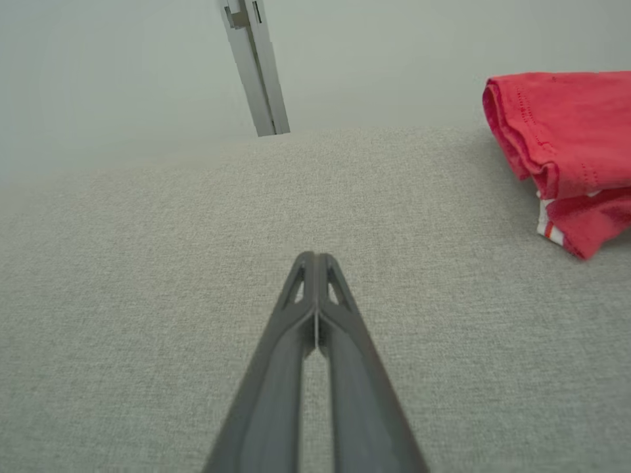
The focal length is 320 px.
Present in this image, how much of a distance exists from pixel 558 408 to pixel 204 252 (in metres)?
0.23

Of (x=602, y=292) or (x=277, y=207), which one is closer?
(x=602, y=292)

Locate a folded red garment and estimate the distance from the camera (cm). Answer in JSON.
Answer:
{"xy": [607, 137], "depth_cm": 19.6}

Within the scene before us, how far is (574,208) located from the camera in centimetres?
18.7

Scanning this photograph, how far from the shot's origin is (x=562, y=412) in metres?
0.14

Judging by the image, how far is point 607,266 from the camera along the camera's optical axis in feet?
0.61

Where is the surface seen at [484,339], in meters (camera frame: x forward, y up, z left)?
(0.166, -0.052, -0.085)

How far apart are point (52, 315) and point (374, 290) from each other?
23.0cm

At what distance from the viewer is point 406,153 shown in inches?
12.31

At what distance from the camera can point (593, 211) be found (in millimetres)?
182

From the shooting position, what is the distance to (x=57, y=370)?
19.2 cm

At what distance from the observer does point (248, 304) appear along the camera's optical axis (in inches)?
7.99

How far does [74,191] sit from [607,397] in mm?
504

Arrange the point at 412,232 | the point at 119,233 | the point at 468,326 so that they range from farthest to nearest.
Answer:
1. the point at 119,233
2. the point at 412,232
3. the point at 468,326

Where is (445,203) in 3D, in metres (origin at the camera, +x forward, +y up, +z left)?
(0.246, 0.025, -0.097)

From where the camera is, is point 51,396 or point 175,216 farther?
point 175,216

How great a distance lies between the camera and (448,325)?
0.572 ft

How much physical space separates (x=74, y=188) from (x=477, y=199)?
0.45 meters
